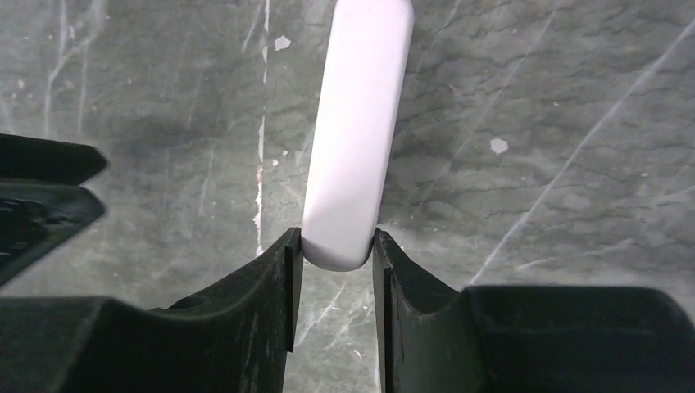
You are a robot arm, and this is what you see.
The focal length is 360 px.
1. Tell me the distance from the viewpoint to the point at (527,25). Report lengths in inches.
Maybe 5.4 inches.
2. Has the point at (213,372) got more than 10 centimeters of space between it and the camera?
no
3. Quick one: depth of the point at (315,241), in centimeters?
13.5 centimeters.
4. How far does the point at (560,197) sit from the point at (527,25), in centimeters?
Approximately 7.1 centimeters.
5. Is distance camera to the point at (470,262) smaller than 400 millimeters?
yes
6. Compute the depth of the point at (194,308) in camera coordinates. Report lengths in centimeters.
Close to 7.3 centimeters.
